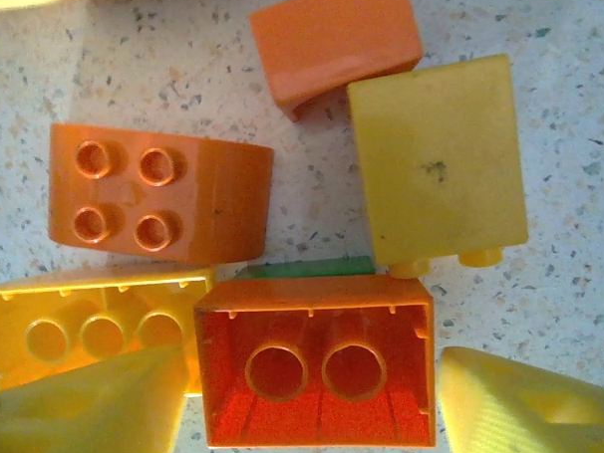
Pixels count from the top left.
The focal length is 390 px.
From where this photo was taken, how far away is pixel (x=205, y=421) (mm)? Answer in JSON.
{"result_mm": 80}
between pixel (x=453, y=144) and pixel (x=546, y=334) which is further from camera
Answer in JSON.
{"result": "pixel (x=546, y=334)"}
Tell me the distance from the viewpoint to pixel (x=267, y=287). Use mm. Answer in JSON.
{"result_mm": 90}
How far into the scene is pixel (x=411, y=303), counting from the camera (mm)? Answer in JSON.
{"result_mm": 74}
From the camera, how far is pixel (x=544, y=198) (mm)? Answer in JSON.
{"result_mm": 107}
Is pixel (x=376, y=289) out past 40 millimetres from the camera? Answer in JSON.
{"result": true}
